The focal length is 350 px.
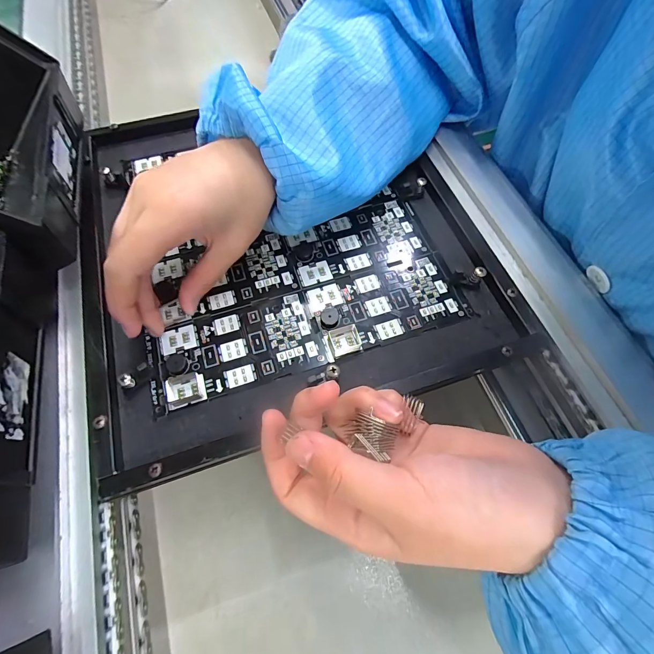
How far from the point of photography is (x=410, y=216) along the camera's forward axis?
27.0 centimetres

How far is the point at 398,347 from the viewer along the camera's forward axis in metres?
0.221

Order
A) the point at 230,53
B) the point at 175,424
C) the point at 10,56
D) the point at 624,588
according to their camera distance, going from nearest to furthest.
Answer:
the point at 624,588 → the point at 175,424 → the point at 10,56 → the point at 230,53

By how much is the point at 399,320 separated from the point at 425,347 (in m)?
0.024

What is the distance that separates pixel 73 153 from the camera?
237mm

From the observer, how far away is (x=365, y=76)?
235 mm

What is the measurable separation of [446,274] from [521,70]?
132mm

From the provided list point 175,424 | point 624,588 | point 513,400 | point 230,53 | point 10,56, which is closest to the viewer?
point 624,588

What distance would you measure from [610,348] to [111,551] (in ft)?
1.025

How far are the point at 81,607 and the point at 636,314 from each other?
333 millimetres

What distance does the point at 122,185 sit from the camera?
0.915 ft

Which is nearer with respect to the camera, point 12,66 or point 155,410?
point 155,410

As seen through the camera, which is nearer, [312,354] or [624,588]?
[624,588]

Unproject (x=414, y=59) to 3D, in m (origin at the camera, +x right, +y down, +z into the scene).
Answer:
(0.065, -0.197, 0.257)

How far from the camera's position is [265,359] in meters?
0.218

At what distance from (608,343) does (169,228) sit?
271mm

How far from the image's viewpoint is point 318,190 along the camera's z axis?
20.0 centimetres

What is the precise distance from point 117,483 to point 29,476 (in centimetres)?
3.9

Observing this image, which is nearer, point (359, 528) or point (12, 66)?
point (359, 528)

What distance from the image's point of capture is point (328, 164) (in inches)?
8.20

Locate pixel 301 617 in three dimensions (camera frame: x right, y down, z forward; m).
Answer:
(-0.018, 0.205, 0.246)

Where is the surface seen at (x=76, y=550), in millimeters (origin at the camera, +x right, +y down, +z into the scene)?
(-123, 110, 172)

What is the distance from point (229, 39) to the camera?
57.8 cm
